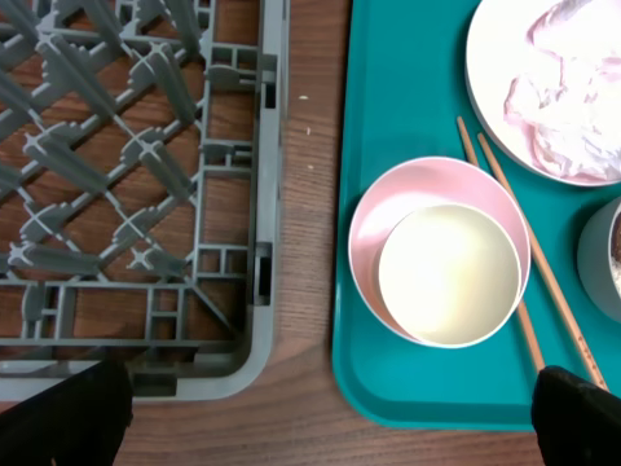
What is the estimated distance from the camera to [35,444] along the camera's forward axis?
0.224 ft

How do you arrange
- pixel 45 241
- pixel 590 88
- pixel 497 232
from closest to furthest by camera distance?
1. pixel 497 232
2. pixel 45 241
3. pixel 590 88

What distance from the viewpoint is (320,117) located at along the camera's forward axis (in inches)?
12.46

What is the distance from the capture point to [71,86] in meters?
0.25

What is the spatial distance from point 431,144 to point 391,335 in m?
0.15

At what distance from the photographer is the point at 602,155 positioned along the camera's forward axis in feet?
1.06

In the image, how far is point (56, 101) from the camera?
0.974 ft

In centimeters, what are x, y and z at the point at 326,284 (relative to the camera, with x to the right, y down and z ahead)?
(1.2, 3.6, 29.9)

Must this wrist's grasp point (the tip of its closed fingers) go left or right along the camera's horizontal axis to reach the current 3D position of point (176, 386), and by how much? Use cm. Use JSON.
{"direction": "left", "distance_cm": 6.2}

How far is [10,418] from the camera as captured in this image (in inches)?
2.66

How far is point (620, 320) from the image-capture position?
295mm

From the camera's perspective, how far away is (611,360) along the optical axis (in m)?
0.31

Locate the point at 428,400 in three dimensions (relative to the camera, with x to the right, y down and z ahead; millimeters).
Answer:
(84, 119, 292)

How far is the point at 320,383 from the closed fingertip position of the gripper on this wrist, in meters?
0.20

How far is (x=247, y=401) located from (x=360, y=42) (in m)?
0.28

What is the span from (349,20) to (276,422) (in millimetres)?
305

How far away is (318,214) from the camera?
12.03 inches

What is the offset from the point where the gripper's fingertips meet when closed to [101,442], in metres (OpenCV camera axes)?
(-0.046, 0.008, -0.008)

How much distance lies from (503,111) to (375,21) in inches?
4.87

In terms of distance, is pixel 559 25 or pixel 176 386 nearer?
pixel 176 386

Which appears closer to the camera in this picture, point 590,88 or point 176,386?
point 176,386

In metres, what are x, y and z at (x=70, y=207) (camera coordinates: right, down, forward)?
(-0.153, -0.016, 0.275)

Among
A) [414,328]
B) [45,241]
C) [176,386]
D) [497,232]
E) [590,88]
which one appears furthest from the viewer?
[590,88]

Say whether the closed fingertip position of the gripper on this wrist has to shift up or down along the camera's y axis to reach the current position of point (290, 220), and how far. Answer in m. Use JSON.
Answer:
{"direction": "up", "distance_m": 0.043}

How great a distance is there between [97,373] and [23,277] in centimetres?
24.2

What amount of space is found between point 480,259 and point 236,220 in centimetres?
16.3
